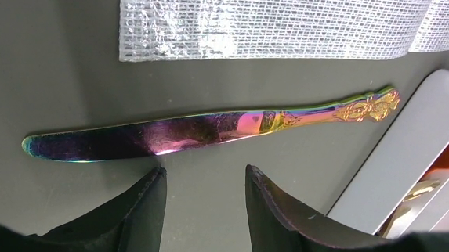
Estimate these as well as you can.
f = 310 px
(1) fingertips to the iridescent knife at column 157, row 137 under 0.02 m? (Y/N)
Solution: N
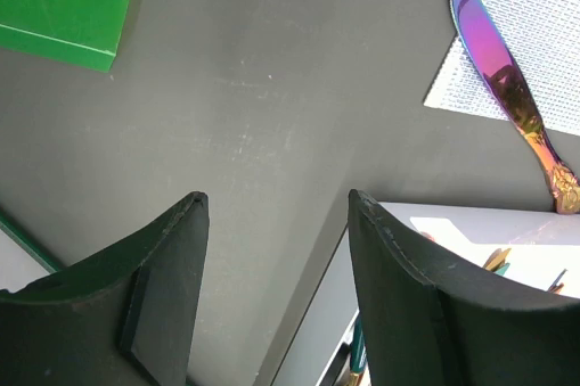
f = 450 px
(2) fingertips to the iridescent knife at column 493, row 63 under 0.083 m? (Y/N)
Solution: N
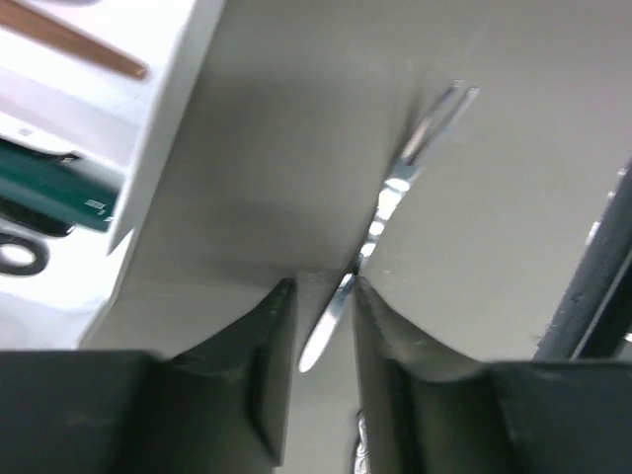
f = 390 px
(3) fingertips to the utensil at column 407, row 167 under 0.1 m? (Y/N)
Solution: Y
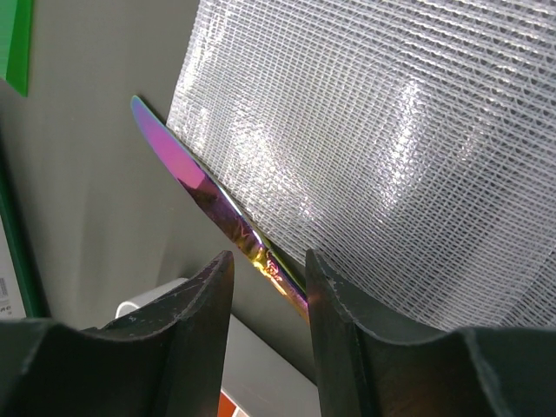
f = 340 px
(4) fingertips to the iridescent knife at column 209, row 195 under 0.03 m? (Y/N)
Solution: N
